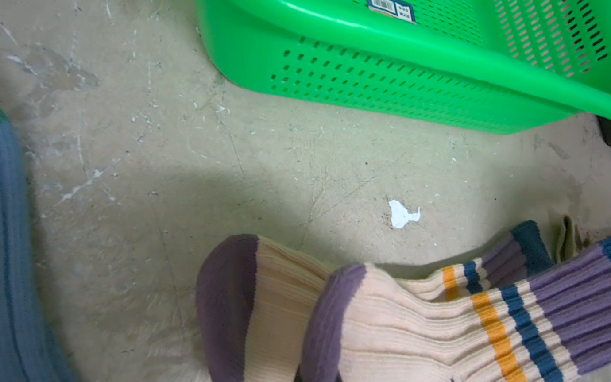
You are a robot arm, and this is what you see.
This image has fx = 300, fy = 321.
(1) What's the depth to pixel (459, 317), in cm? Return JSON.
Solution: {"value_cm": 18.9}
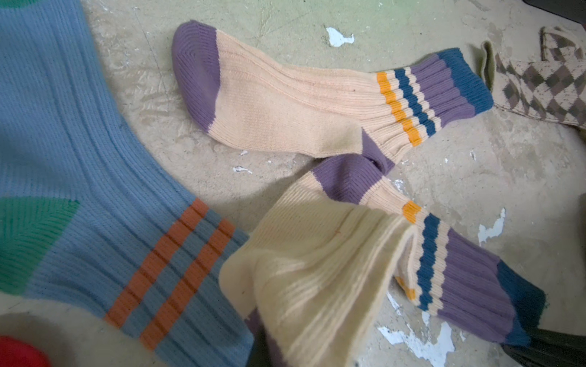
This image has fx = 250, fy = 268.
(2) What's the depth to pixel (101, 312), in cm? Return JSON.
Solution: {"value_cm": 11.4}
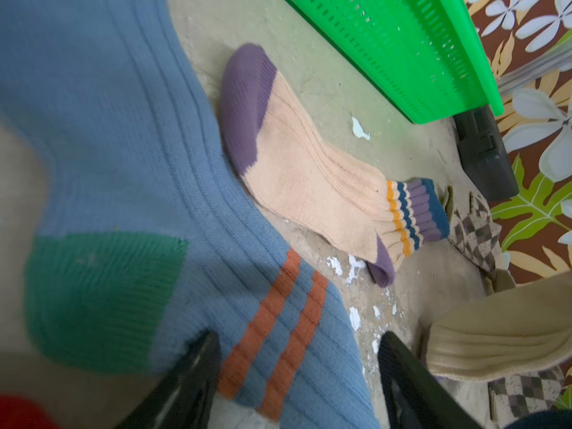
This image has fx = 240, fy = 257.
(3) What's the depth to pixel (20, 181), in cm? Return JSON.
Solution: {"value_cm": 8.0}
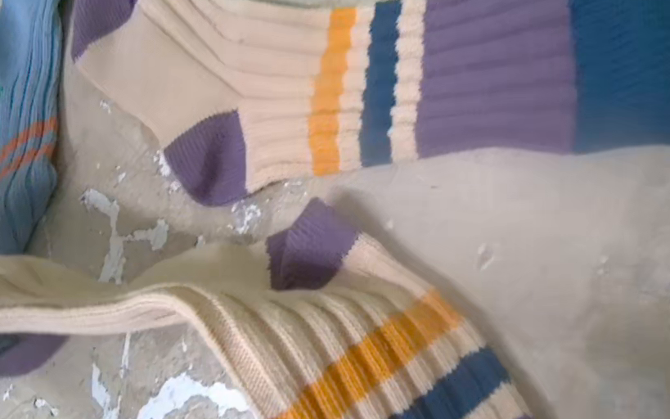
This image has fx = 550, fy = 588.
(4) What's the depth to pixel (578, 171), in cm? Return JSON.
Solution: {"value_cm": 17.9}
